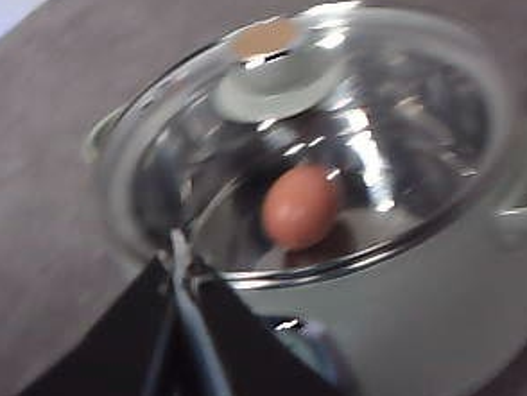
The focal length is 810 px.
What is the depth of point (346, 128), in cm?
54.5
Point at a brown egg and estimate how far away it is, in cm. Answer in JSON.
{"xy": [302, 201], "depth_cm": 47.4}
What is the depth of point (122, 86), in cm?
84.8
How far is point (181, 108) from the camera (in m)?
0.531
